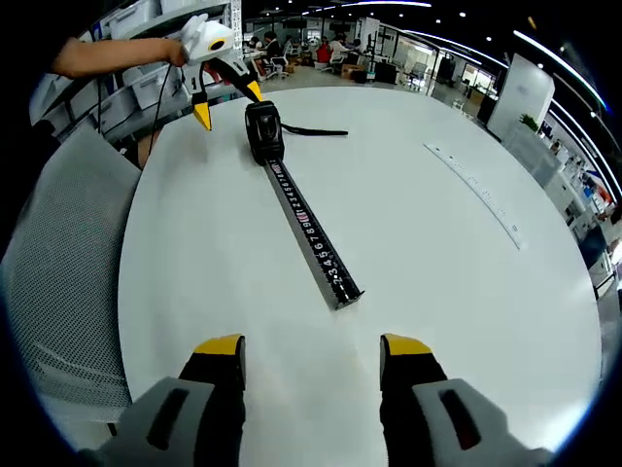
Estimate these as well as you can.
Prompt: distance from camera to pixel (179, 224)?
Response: 218 millimeters.

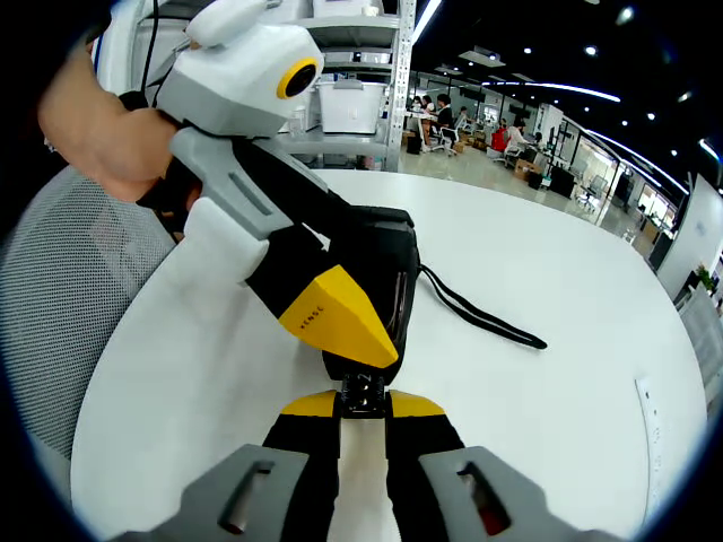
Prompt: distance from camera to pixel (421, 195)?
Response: 356 millimeters.

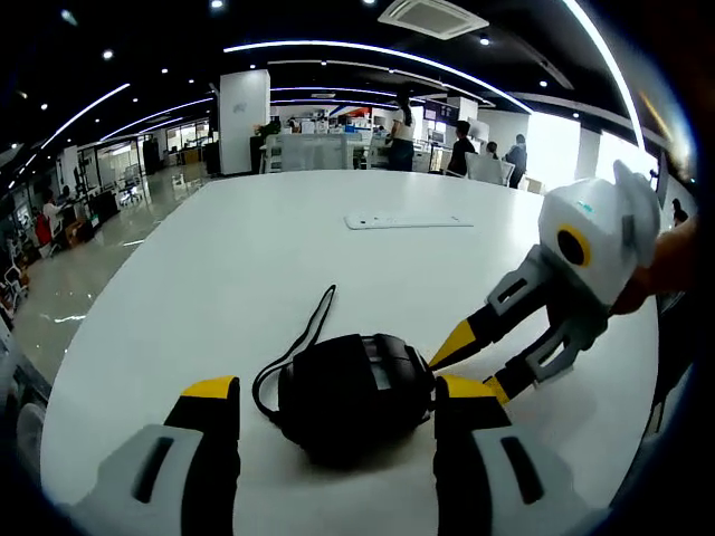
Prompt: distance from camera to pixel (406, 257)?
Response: 341 millimeters.

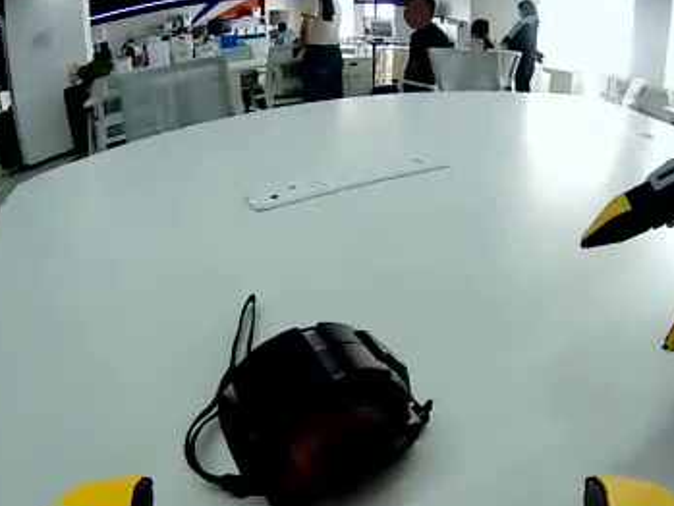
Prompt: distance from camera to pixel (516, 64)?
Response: 3500 millimeters.

